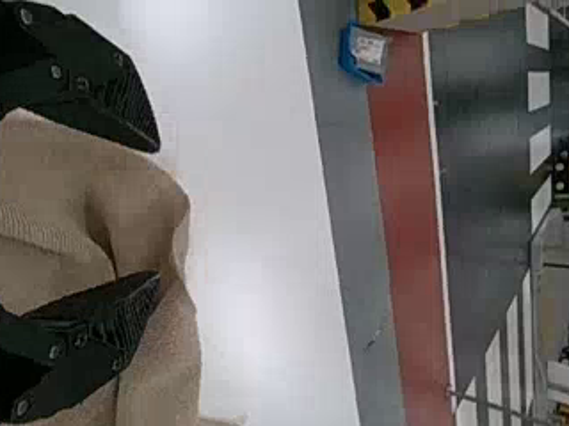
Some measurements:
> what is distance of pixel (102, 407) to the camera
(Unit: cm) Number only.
27.3
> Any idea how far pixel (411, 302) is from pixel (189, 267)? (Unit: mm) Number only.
2478
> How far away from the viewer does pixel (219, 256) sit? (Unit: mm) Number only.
370
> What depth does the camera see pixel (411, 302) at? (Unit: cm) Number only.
256.8
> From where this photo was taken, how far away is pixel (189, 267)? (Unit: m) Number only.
0.346
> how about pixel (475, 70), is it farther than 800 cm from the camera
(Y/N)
N
